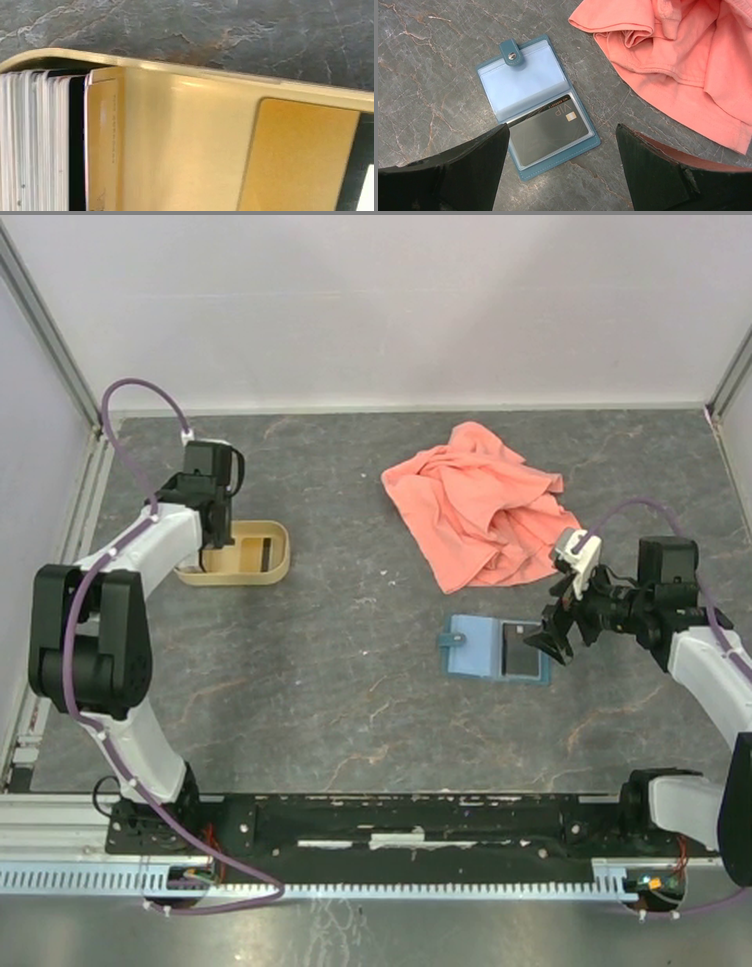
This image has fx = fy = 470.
What's the camera depth reading for pixel (210, 2)? -> 19cm
How far is the credit cards located at (23, 175) from me, looking through this camera? -> 14cm
What's nearer the camera in this picture, pixel (56, 145) or pixel (310, 145)? -> pixel (56, 145)
what depth is pixel (181, 185) at -> 20cm
